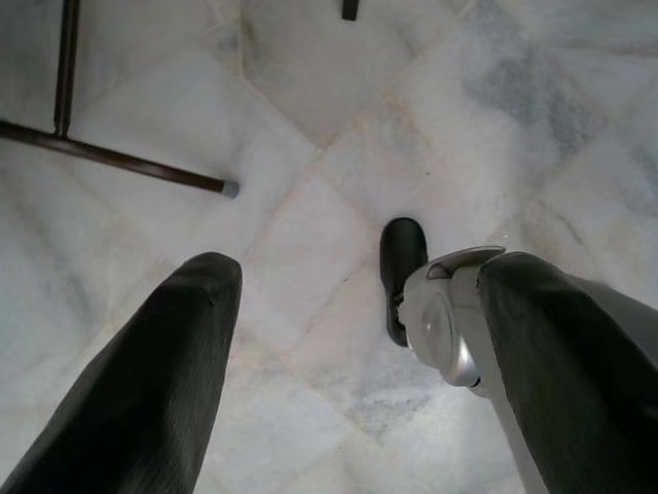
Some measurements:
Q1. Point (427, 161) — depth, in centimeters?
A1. 62.5 cm

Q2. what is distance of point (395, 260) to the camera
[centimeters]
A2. 60.3 cm

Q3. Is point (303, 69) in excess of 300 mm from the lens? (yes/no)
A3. yes

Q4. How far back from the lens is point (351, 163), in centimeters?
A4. 62.9 cm

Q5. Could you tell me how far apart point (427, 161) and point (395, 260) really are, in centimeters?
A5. 15.8 cm

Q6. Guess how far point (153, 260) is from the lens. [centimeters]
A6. 65.0 cm

